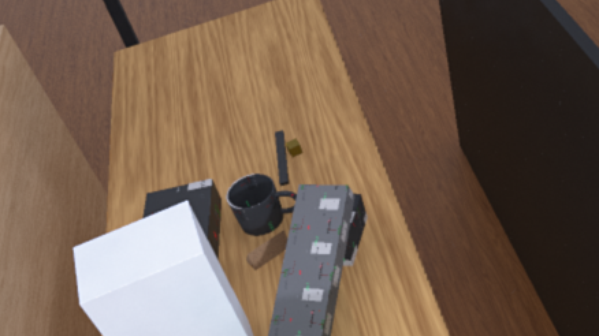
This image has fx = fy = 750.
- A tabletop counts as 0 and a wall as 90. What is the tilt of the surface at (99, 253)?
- 0°
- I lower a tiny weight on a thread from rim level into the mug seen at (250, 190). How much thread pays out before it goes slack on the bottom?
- 6.4 cm
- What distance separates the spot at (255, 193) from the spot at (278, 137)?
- 17.4 cm
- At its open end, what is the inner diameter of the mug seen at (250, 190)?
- 7.9 cm
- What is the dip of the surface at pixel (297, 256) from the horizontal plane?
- 19°
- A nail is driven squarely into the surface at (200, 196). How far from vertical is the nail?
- 0°
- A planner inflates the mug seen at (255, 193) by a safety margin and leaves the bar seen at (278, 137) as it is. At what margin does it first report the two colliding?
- 4.3 cm
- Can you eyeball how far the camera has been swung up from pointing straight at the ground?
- 51°
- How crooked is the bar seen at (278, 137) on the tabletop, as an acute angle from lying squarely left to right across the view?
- 85°
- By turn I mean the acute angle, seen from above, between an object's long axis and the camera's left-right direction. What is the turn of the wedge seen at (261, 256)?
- 34°
